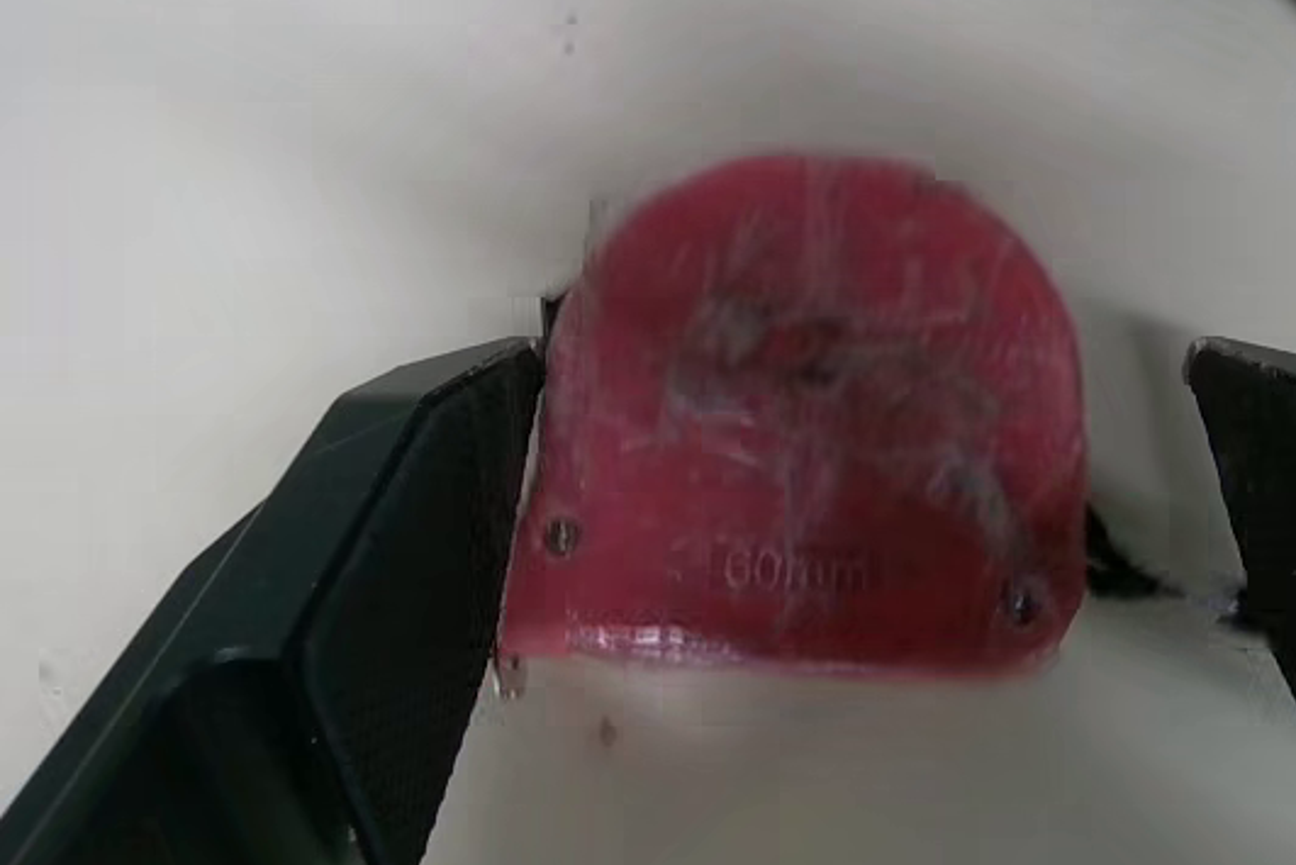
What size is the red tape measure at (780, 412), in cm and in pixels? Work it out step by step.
Actual size ≈ 5.4 cm
Edges: (547, 403), (1083, 424)
Apparent size = √((1083 - 547)² + (424 - 403)²) = 536 px
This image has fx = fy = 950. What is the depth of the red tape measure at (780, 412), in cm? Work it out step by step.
Distance = focal length · actual size / apparent size = 950 · 5.4 / 536 = 9.6 cm
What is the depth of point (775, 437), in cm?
9.2
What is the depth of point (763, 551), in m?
0.09
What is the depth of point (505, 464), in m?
0.09
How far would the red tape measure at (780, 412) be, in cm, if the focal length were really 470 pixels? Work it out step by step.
Distance = focal length · actual size / apparent size = 470 · 5.4 / 536 = 4.7 cm
